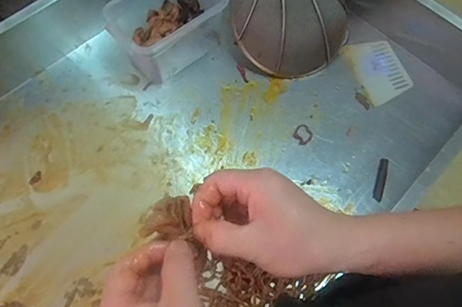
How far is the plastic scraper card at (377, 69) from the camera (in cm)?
102.2
